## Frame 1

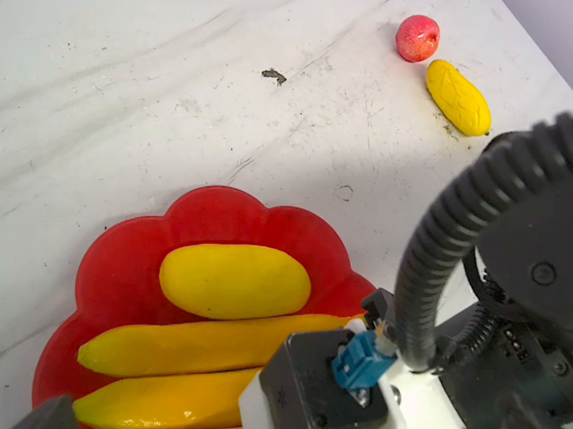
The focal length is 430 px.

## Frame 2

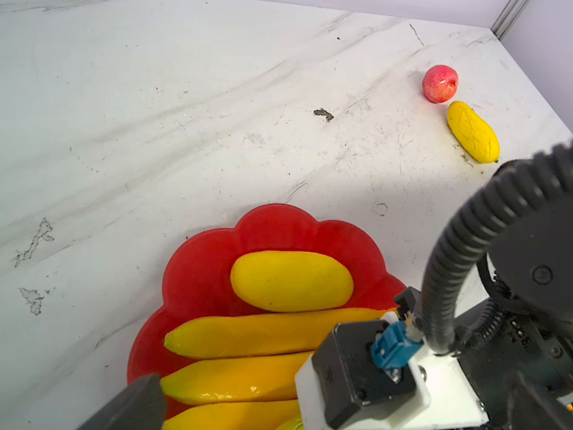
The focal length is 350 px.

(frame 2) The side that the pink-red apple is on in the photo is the right.
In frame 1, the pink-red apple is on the right.
